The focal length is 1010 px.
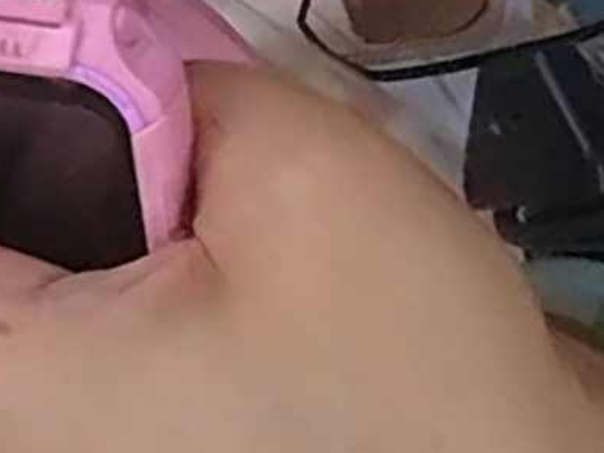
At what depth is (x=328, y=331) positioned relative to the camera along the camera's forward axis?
0.131 meters

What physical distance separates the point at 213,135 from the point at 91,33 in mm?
24

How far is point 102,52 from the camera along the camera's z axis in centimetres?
12.9

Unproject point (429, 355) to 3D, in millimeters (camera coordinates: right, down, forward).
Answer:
(16, 17, 133)

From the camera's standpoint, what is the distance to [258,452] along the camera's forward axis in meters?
0.130

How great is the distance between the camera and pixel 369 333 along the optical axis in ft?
0.432

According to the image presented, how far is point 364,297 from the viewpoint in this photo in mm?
132

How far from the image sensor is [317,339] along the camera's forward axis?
0.131 meters

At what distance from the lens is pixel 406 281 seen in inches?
5.23

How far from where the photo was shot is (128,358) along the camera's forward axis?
13.0 cm

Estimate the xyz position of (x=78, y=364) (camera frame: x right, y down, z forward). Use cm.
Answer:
(-2.9, 1.8, 13.0)

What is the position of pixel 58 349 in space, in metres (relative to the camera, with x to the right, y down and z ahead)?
(-0.032, 0.016, 0.130)

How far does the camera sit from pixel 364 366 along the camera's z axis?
132 millimetres
